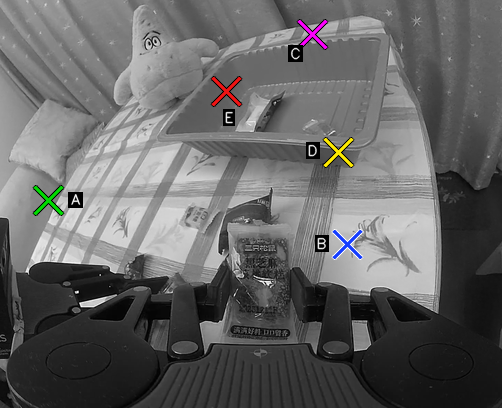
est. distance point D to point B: 0.084 metres
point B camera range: 0.204 metres
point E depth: 0.395 metres
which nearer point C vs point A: Point C
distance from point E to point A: 1.296 metres
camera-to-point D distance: 0.225 metres
